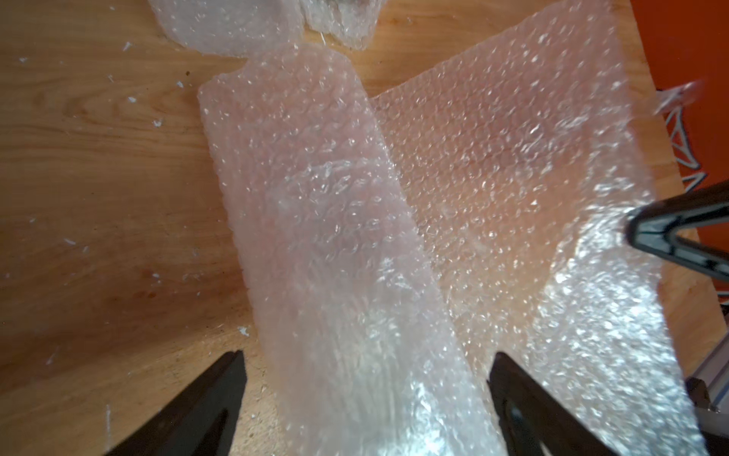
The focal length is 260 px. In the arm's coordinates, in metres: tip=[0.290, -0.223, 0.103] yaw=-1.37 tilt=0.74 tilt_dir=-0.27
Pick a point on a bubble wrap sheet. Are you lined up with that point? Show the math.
Bubble wrap sheet: pixel (226, 27)
Where the gripper would land if lowered vertically: (320, 322)
Offset right in the picture ≈ -0.068 m
Offset up in the picture ≈ 0.172 m
Picture right, in the arm's axes = (cos(yaw), sin(yaw)) = (cos(-1.37), sin(-1.37)) = (0.199, -0.980)
Picture up, in the arm's axes = (-sin(yaw), cos(yaw)) = (0.980, 0.199)
Move = offset right × picture right + offset up × picture up = -0.068 × (0.199, -0.980) + 0.172 × (0.980, 0.199) = (0.155, 0.101) m
New position = tip + move = (0.290, -0.223) + (0.155, 0.101) = (0.445, -0.122) m
Distance to move = √(0.155² + 0.101²) = 0.185 m
Lined up (within 0.02 m)? 0.185 ≥ 0.02, so no
